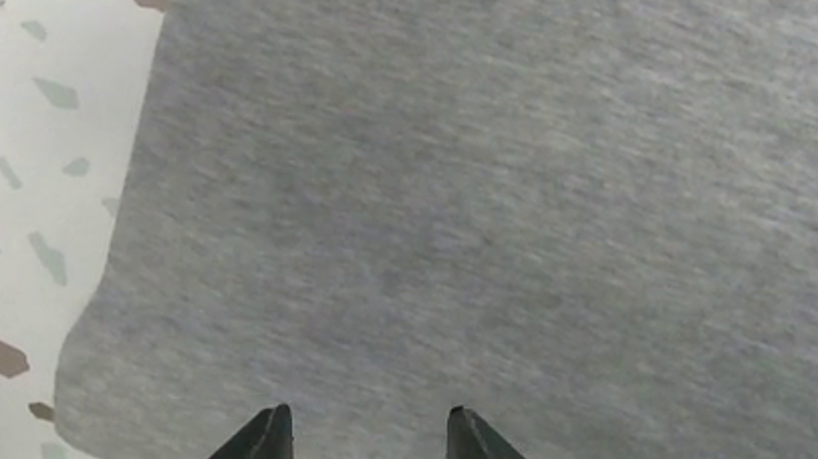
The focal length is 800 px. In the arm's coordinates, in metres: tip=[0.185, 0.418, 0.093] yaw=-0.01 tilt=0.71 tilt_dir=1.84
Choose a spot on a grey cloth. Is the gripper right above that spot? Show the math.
Grey cloth: at (593, 141)
Where the gripper would land: (435, 344)
Offset right in the image: about 0.040 m
Offset up in the image: about 0.056 m
Image right, in the arm's axes = (cos(yaw), sin(yaw)) = (cos(-0.01), sin(-0.01)) = (1.000, -0.010)
Image up, in the arm's axes = (-sin(yaw), cos(yaw)) = (0.010, 1.000)
Move = offset right * image right + offset up * image up = 0.040 * (1.000, -0.010) + 0.056 * (0.010, 1.000) = (0.041, 0.056) m
Target = tip + move = (0.185, 0.418) + (0.041, 0.056) = (0.226, 0.474) m
Length of the move = sqrt(0.041^2 + 0.056^2) = 0.069 m
Lined up (within 0.02 m)? 0.069 >= 0.02, so no
